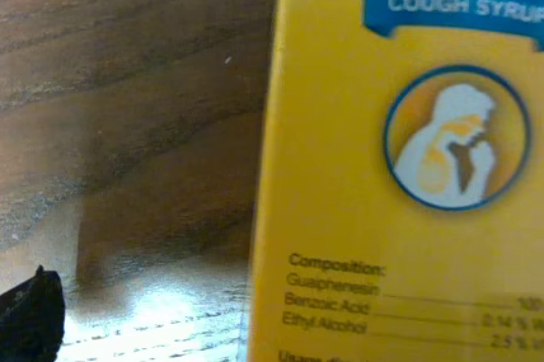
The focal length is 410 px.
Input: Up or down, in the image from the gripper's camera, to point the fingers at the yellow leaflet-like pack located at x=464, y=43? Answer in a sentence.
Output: To be aimed dead at the yellow leaflet-like pack, I should move in my camera view up.
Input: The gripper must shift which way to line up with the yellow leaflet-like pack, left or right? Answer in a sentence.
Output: Aligning the TCP with the yellow leaflet-like pack requires a shift to the right.
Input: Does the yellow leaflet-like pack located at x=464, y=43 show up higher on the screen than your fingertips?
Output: Yes.
